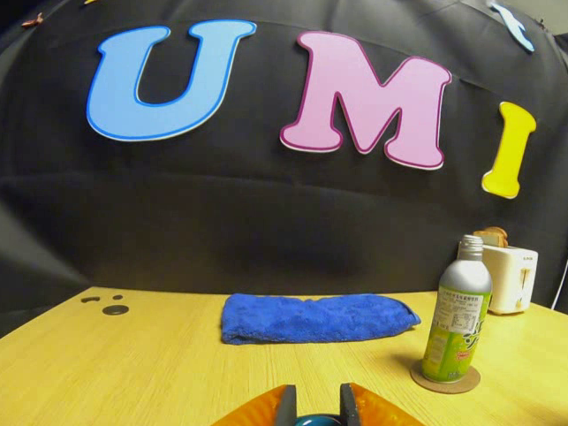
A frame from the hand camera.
> Checking: how far is the surface at (82, 239) from my camera right now (centimetres)?
50.2
> How far away from the viewer does the surface at (238, 414) sit (centimetres)?
8.5
> How far does the camera sit from the surface at (199, 80) (centimetres)?
47.0
> Find the real distance, not the image one, between the surface at (82, 239) and the surface at (199, 80). Use centimetres.
43.2
> What's the camera's distance to the surface at (246, 87) (centimetres)?
49.4
